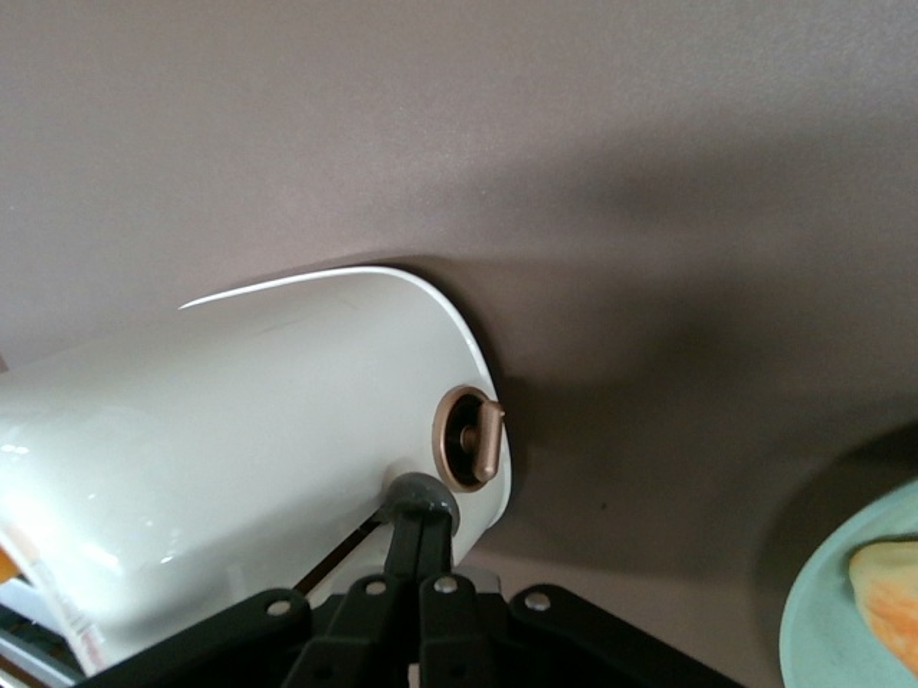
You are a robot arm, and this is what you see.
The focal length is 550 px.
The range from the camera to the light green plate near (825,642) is 7.9 inches.
